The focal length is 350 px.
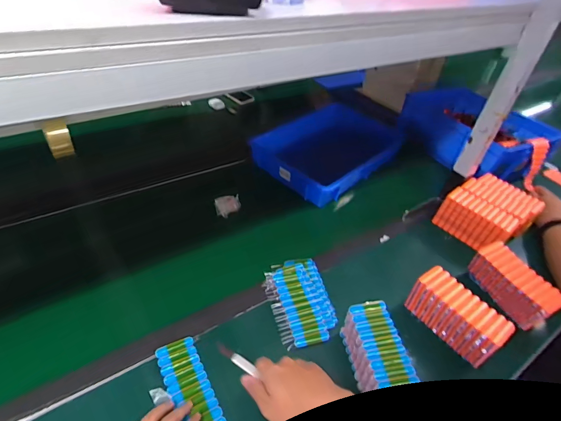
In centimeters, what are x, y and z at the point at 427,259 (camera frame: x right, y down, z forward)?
(35.0, 11.6, 83.7)

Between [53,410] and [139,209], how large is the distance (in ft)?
1.360

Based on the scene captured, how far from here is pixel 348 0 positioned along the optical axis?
0.639 metres

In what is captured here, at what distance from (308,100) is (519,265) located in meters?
1.229

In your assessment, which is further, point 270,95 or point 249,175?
point 270,95

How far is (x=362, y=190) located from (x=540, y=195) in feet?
1.619

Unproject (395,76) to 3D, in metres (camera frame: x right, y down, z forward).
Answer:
(0.452, -0.527, 1.378)

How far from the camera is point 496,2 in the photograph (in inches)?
35.25

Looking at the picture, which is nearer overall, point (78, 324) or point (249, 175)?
point (78, 324)

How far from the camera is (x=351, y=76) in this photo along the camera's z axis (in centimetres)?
152.8

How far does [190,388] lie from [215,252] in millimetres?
377

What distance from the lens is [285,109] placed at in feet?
5.648

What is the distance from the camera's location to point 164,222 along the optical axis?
80.6 centimetres

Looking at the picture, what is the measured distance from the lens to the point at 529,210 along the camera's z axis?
90.1 cm

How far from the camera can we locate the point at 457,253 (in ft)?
2.841

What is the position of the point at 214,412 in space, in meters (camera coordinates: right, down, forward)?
(-0.100, 0.303, 0.517)

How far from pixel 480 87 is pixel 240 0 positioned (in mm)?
1121

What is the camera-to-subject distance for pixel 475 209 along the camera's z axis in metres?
0.923

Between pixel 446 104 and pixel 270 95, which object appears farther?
pixel 270 95

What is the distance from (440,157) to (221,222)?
784 mm

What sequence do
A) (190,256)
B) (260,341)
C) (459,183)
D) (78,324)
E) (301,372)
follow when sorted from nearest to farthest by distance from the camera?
(301,372) → (260,341) → (78,324) → (190,256) → (459,183)

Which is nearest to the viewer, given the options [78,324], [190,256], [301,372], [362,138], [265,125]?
[301,372]

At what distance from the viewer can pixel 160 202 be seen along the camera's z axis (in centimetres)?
79.8
